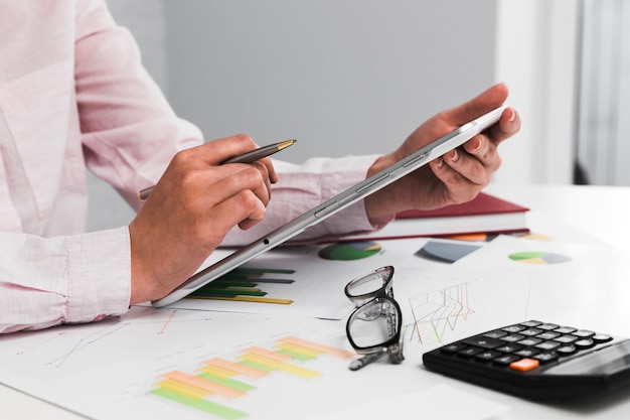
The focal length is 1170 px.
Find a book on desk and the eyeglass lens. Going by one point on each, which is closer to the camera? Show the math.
Book on desk: at (456, 221), depth ~ 104.1 cm
Eyeglass lens: at (373, 323), depth ~ 72.2 cm
Depths: 72.2 < 104.1
Closer to the camera: eyeglass lens
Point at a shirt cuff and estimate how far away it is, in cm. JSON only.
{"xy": [99, 275], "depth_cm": 78.0}
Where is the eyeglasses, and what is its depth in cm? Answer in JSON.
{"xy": [374, 318], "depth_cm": 72.5}
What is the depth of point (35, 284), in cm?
76.6
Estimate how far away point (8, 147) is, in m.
0.942
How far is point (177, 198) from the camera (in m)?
0.783
